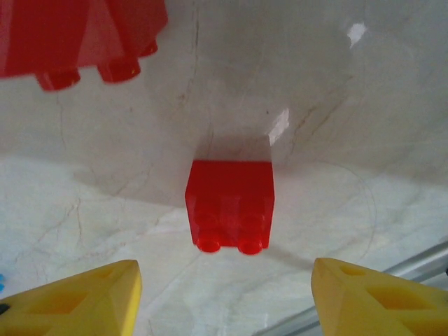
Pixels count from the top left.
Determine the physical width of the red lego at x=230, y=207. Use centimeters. 3.1 centimeters.
